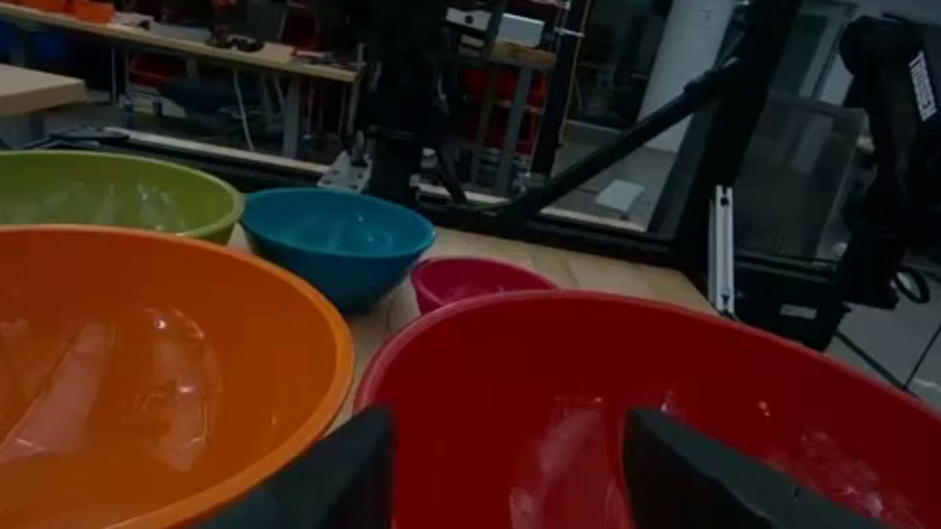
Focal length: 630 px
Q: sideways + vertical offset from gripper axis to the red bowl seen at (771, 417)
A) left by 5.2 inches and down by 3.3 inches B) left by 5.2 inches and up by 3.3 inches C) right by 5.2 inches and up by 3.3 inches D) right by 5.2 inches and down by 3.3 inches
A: D)
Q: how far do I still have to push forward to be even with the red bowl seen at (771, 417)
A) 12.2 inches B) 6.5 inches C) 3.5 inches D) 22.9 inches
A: B)
